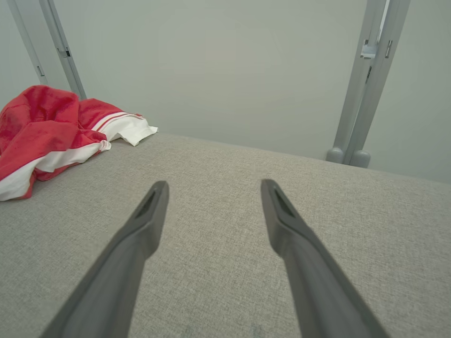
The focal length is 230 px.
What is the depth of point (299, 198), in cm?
25.9
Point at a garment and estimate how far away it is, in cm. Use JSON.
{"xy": [46, 136], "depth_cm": 31.8}
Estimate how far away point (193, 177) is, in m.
0.307
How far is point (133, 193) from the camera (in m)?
0.287
